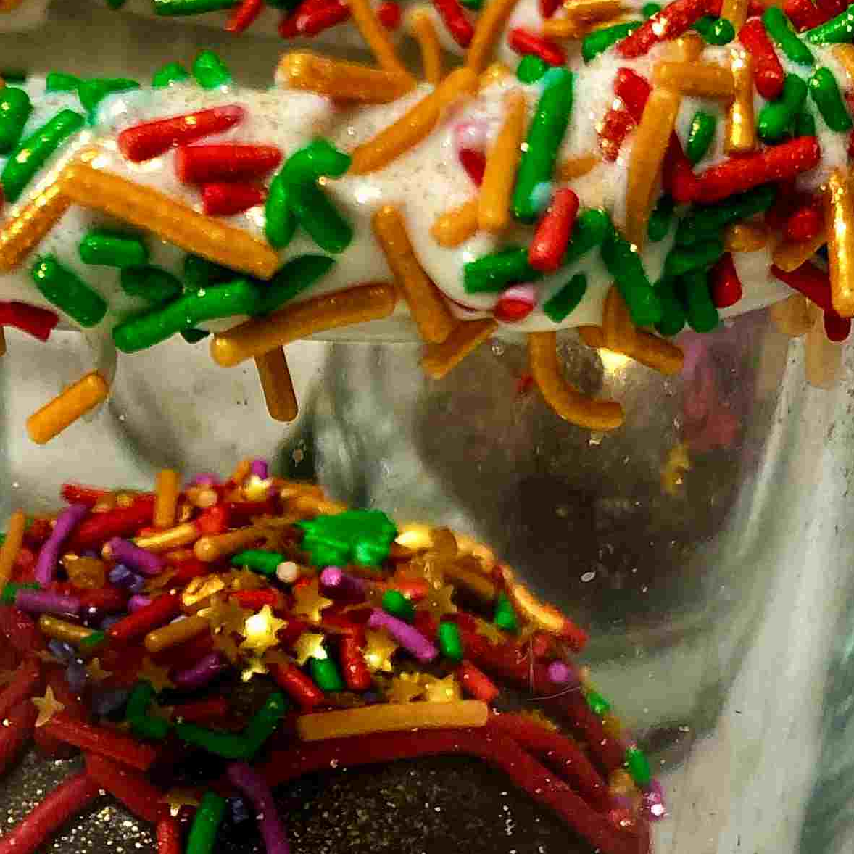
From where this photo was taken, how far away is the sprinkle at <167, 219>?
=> 21.5 cm
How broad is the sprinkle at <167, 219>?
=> 0.2 cm
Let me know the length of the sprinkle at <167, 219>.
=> 1.3 cm
